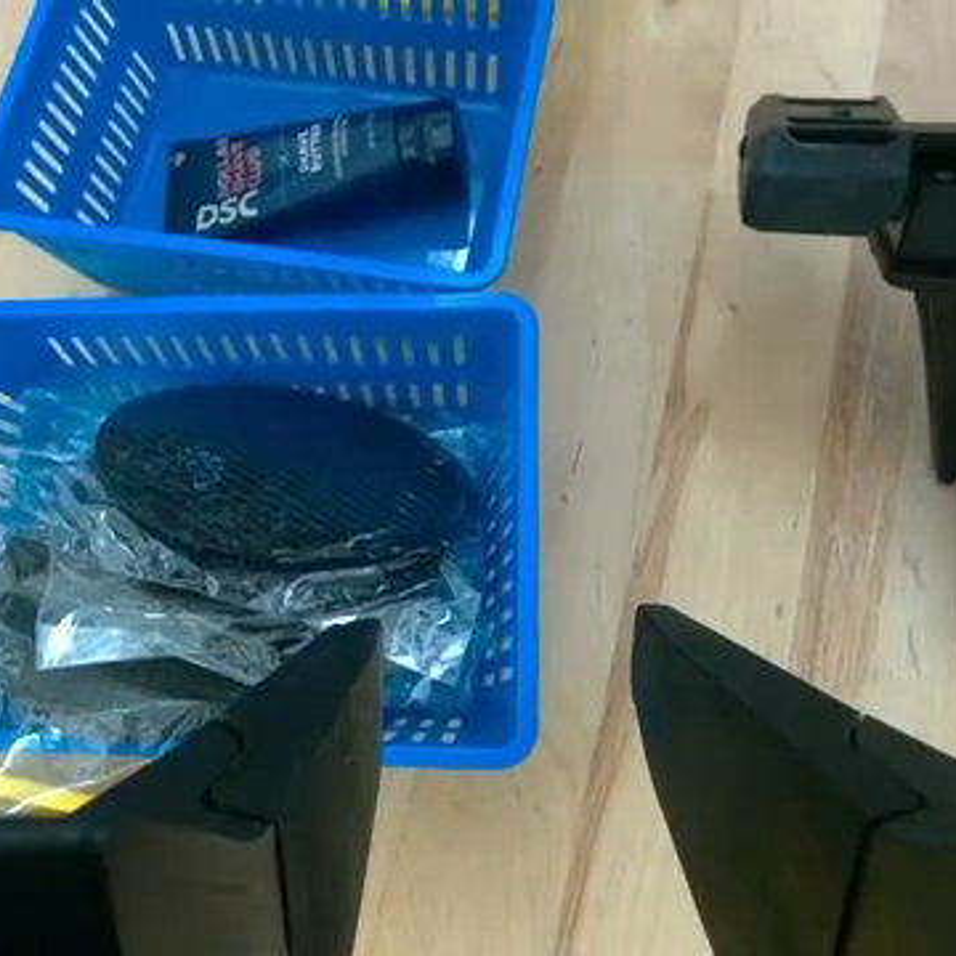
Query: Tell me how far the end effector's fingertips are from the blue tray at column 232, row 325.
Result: 0.142 meters
